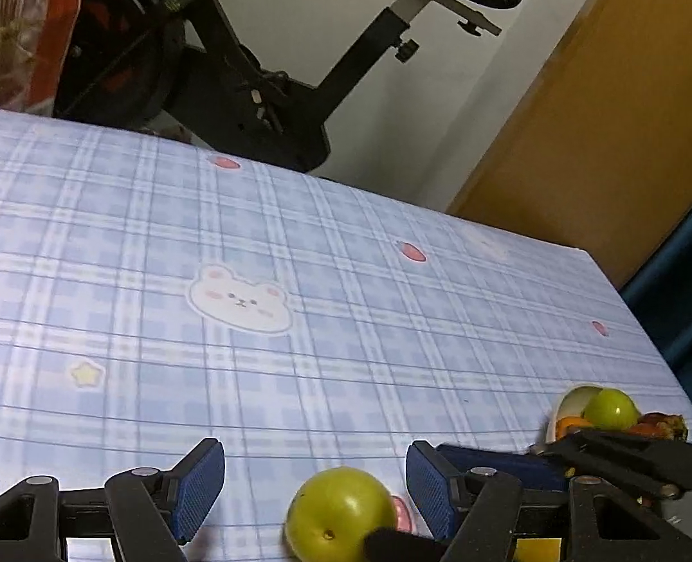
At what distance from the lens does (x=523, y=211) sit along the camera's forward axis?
0.64 meters

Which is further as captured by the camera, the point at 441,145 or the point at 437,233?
the point at 441,145

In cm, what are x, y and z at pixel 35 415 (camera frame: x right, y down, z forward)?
(-11.8, 4.8, 15.0)

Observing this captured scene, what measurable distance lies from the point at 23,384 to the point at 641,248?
2.508 ft

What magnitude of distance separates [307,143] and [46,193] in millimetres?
789

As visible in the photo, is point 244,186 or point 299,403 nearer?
point 299,403

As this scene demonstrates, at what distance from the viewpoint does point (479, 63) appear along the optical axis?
1.07 metres

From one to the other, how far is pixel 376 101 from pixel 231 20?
41.2 centimetres

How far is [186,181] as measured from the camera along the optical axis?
29.3 centimetres

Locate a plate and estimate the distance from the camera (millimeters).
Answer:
(571, 400), 283 millimeters

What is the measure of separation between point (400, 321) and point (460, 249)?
0.451ft

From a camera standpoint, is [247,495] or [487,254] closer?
[247,495]

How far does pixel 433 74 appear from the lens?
1.10m

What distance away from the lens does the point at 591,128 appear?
1.824 ft

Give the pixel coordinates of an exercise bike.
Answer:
[259,62]

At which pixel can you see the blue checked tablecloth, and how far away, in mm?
(130, 262), 226 mm

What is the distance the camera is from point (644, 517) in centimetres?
7.0

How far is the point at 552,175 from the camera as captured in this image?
60.4cm

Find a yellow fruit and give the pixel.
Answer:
[536, 554]

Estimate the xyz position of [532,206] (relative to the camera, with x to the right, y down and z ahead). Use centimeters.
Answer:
(26.1, -10.9, 63.4)

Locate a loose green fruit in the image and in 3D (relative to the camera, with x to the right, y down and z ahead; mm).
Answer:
[334, 520], at (-3, 79, 146)

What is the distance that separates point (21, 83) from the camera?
2.332ft
